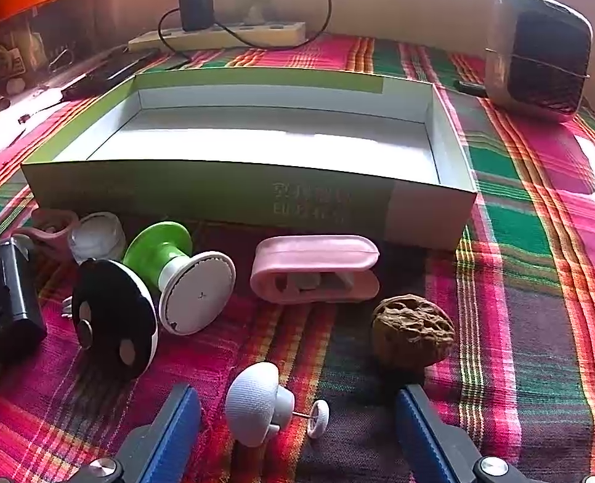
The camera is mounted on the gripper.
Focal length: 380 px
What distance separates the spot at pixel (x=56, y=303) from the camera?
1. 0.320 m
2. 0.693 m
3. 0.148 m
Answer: 3. 0.148 m
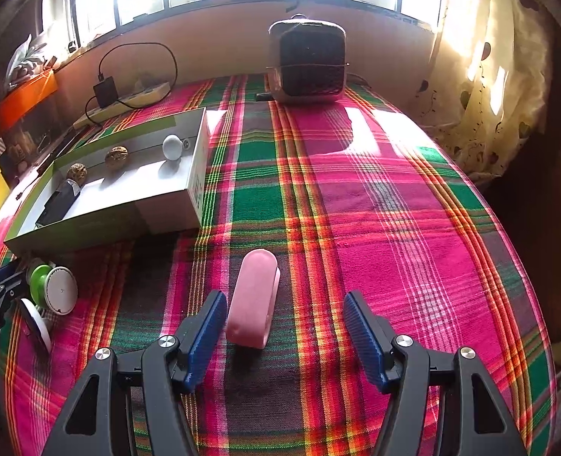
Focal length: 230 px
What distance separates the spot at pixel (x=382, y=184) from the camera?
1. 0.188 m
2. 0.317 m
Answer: 1. 0.188 m
